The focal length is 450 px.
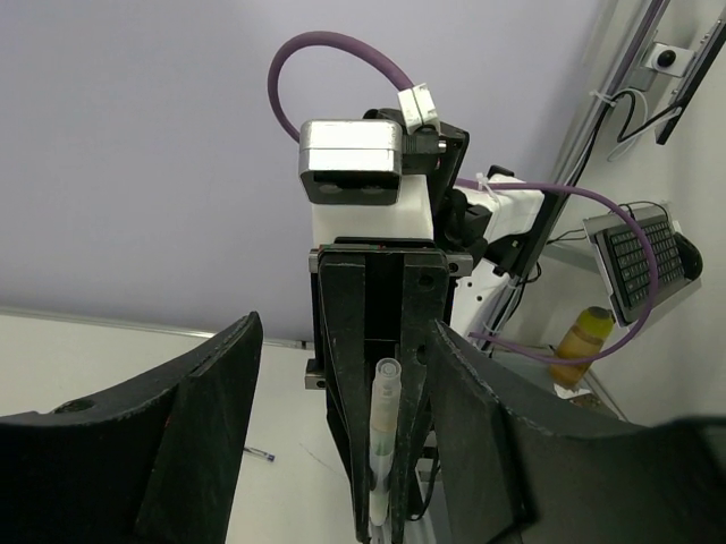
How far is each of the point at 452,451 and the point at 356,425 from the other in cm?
9.9

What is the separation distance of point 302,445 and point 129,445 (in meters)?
0.633

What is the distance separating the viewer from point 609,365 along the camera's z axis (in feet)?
3.739

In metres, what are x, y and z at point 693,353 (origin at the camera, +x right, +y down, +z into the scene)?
(0.870, 0.205, 1.150)

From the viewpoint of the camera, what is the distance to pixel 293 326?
2.913 ft

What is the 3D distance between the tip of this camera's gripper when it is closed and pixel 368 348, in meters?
0.068

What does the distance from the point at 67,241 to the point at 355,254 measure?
728 millimetres

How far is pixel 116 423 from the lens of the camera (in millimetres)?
62

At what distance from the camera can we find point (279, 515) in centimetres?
55.5

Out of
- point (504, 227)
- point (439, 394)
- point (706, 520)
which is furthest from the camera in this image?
point (504, 227)

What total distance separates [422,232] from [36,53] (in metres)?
0.674

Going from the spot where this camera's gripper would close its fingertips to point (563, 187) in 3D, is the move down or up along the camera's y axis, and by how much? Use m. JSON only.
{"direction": "up", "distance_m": 0.107}

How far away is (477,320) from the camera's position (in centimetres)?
56.3

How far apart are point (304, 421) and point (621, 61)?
2.412ft

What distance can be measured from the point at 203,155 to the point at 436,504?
62.9 centimetres

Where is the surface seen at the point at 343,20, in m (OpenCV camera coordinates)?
(-0.026, -0.362, 0.628)

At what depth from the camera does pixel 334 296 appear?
0.204 meters

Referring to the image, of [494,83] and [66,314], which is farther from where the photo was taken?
[66,314]

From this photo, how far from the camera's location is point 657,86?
711mm

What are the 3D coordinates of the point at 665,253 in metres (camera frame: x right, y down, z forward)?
(0.566, -0.040, 0.818)

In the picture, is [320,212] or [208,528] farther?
[320,212]

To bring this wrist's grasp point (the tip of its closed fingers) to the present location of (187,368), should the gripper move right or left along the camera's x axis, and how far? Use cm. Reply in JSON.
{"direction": "left", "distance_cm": 3.2}

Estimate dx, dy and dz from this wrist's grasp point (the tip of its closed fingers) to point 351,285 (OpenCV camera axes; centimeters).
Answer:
(0.1, -1.3, 5.3)

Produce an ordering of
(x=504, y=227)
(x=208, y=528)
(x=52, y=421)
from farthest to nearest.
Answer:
(x=504, y=227)
(x=208, y=528)
(x=52, y=421)

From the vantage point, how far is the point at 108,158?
0.683 metres

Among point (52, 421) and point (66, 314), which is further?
point (66, 314)

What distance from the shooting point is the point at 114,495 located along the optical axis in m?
0.063
